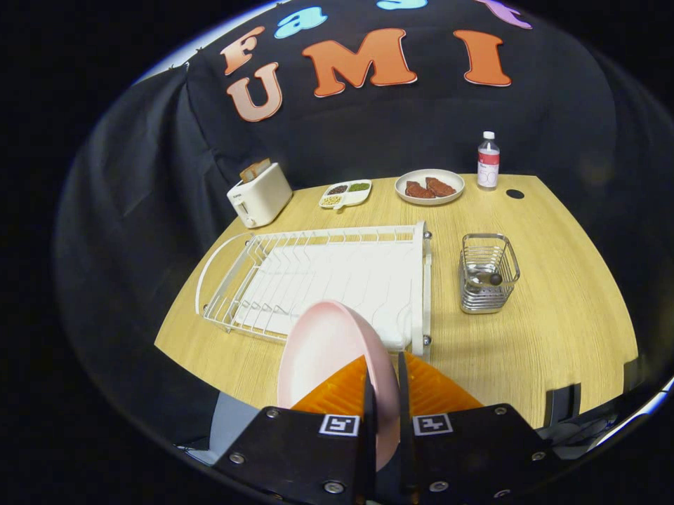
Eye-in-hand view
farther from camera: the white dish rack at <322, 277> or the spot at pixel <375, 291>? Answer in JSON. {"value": "white dish rack at <322, 277>"}
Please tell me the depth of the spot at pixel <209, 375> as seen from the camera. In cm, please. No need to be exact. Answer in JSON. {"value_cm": 34}
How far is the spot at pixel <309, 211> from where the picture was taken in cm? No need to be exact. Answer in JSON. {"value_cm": 66}
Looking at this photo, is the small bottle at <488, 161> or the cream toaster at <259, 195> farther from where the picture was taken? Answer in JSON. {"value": "cream toaster"}
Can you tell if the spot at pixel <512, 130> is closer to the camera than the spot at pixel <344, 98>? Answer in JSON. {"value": true}
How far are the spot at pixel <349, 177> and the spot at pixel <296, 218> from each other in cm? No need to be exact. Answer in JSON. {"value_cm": 32}
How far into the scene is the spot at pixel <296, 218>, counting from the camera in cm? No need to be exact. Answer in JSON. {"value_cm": 65}
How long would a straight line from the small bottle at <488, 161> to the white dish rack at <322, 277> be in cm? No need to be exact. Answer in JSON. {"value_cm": 50}
